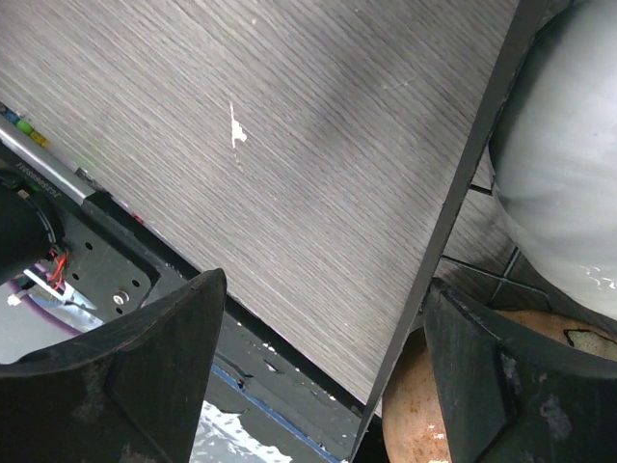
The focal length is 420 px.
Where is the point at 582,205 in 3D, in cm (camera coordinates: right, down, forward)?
(6.8, -0.6, 9.9)

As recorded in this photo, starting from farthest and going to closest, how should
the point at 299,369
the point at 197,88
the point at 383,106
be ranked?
the point at 299,369 → the point at 197,88 → the point at 383,106

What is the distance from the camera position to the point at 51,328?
0.379 m

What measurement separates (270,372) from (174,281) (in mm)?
96

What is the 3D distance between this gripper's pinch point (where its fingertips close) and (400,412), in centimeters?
8.0

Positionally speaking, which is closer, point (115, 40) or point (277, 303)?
point (115, 40)

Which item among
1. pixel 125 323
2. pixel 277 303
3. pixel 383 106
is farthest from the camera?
pixel 277 303

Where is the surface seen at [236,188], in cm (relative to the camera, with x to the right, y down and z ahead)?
(-4.0, -2.4, 23.4)

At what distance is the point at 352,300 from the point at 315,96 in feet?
0.387

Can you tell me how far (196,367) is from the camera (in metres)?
0.121

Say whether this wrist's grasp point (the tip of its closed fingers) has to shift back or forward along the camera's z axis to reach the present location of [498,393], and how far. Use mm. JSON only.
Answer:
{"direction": "back", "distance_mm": 71}

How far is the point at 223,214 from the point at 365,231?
0.086 m

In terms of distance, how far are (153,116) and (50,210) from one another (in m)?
0.112

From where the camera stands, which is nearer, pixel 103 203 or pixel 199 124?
pixel 199 124

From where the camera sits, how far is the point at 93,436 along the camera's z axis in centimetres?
7.0

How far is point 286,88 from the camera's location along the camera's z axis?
0.638ft

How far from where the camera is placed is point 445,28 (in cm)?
15.8

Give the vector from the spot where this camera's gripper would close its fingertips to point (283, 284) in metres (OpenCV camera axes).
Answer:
(-0.019, 0.015, 0.109)

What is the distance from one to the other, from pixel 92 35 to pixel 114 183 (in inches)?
3.42

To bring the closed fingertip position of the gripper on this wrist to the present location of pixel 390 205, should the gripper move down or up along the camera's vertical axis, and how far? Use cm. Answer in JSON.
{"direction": "up", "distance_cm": 3.0}

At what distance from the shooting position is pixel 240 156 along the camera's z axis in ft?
0.730

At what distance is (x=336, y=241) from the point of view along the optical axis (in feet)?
0.747

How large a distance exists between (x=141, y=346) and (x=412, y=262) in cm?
15.9

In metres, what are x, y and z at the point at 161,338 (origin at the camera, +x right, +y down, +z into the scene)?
(-0.034, 0.024, 0.097)

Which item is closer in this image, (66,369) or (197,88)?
(66,369)

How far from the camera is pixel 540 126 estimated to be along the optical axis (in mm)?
100

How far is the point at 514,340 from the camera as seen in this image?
0.083 m
